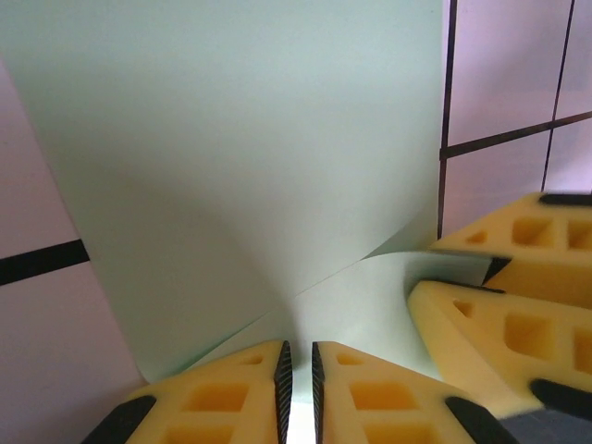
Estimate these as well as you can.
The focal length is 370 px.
Input: How far is the sheet seen at x=250, y=157 from me, looking through this camera, in mm? Return JSON.
Output: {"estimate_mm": 75}
Input: Is the spot at pixel x=508, y=98 nearer the camera than the spot at pixel x=403, y=222, or is it the reverse? Return JSON.
Output: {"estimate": "spot at pixel x=403, y=222"}
Input: What's the spatial distance between the spot at pixel x=403, y=222 and the sheet seen at x=250, y=157, in mm? Return JSON.
Output: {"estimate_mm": 61}
Input: Relative to the camera, is the spot at pixel x=445, y=100 nearer than the spot at pixel x=203, y=265? Return JSON.
Output: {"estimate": false}
Input: Which is at a greater distance from the camera, the spot at pixel x=279, y=364 or the spot at pixel x=451, y=80? Return JSON.
Output: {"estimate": "spot at pixel x=451, y=80"}
